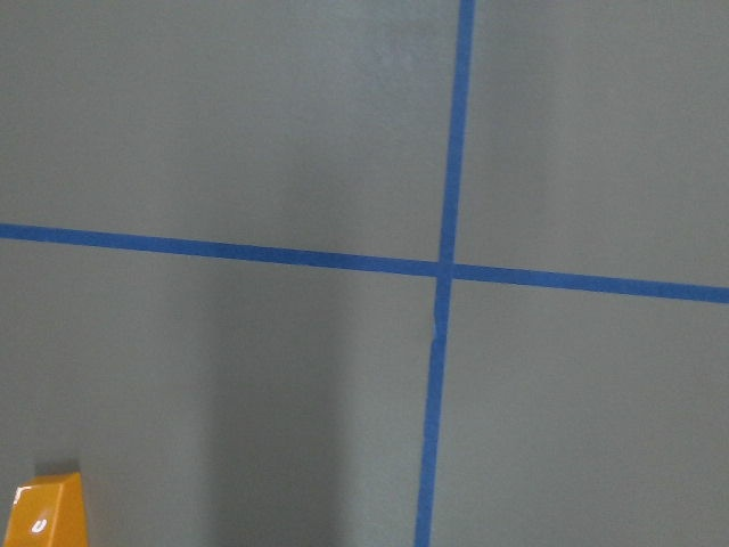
Query: Find the distance between the point at (468,34) and the camera. No need to be exact.
Result: Looks like 34 centimeters.
Query: how far between the point at (201,512) and the point at (441,49)
No need to be exact.
Result: 34 centimeters
Query: Estimate how far from the lens the point at (141,507) is. No need to be exact.
Result: Roughly 35 centimeters from the viewpoint.
Query: Estimate depth: the point at (494,29). No need to be exact.
Result: It's 34 centimeters away.
Query: What's the camera depth reading for the point at (464,462)? No need to be exact.
Result: I'd say 34 centimeters.
Query: What is the distance between the point at (464,462) and the point at (494,29), measured point to point? No need to be exact.
Result: Roughly 28 centimeters.
Query: How long would a straight line from the point at (468,34) to the point at (269,57) be? No need to be exact.
Result: 13 centimeters
Query: what depth is the point at (269,57) at
No need to be exact.
Result: The camera is 35 centimeters from the point at (269,57).
